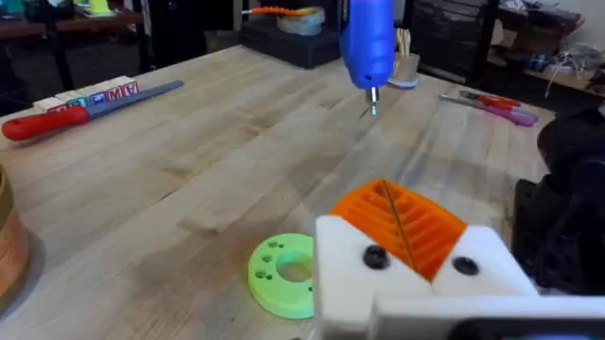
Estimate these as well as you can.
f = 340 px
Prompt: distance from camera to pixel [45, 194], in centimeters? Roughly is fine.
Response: about 40cm

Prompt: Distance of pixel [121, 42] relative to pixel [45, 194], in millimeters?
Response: about 3479mm

